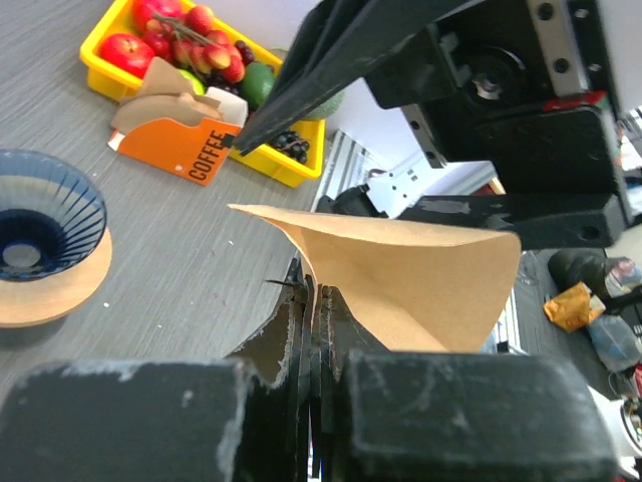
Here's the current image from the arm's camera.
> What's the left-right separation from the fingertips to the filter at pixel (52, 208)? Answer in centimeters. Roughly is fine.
Left 20 cm.
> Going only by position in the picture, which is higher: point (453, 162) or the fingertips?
Point (453, 162).
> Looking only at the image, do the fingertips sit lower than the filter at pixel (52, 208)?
Yes.
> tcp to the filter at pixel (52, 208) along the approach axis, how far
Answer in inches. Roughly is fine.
5 in.
